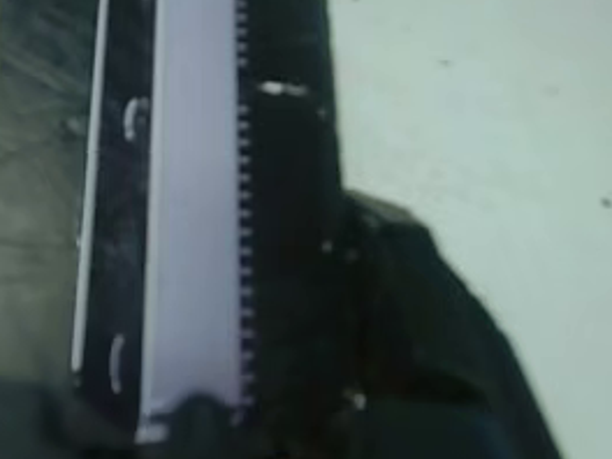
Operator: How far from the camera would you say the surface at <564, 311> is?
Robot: 7.3 inches
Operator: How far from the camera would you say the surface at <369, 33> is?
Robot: 8.1 inches
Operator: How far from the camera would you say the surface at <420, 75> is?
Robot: 8.1 inches
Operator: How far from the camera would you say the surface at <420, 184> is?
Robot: 7.2 inches
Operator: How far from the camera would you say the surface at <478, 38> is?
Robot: 8.9 inches
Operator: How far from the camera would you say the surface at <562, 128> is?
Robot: 8.7 inches
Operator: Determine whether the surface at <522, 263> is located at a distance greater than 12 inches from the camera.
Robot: No
